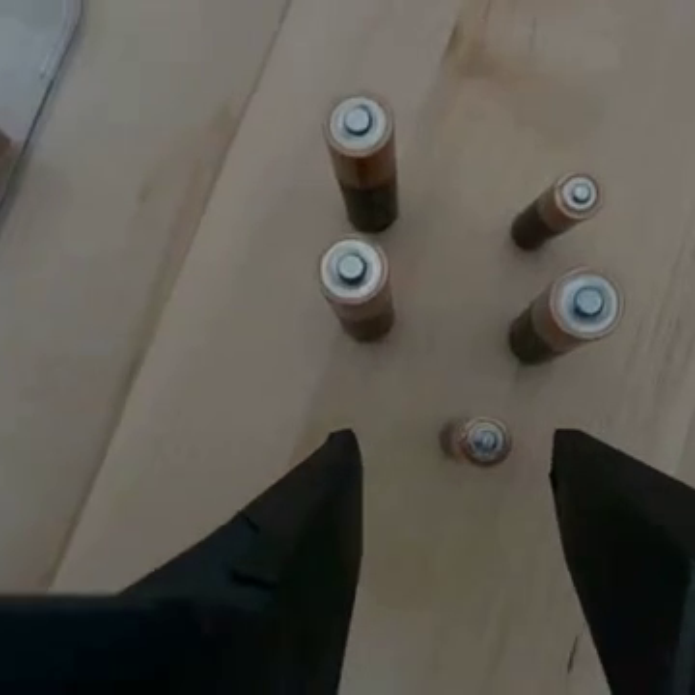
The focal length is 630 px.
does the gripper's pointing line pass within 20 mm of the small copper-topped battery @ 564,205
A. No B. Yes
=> A. No
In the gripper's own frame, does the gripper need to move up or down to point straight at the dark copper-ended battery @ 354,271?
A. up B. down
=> A. up
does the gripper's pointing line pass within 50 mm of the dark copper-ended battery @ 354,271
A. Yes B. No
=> A. Yes
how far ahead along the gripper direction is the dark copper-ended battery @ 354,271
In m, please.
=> 0.016 m
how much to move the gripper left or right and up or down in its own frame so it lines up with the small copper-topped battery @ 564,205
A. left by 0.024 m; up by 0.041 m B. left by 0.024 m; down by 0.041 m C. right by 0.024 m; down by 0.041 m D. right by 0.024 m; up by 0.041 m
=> D. right by 0.024 m; up by 0.041 m
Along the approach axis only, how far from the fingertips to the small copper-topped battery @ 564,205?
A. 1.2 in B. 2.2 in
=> A. 1.2 in
